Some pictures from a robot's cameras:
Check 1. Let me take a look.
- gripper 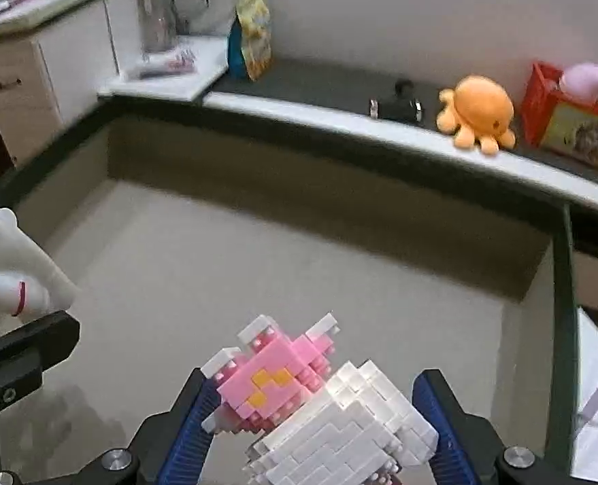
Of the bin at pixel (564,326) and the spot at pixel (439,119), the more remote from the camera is the spot at pixel (439,119).
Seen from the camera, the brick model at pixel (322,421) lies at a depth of 84 mm.
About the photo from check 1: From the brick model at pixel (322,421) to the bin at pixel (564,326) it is 118 mm.
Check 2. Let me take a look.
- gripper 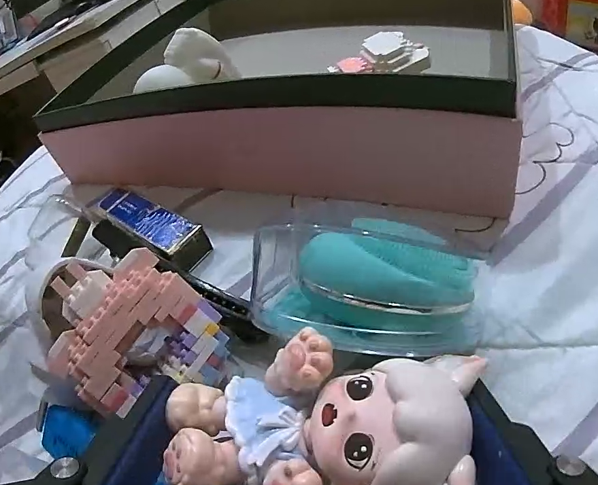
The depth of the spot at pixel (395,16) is 310 mm.
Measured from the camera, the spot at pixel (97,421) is 120 mm away.
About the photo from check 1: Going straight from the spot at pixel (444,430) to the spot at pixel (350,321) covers 114 mm.
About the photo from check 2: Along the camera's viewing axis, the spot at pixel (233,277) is 168 mm out.
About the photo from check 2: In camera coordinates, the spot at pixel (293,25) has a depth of 349 mm.
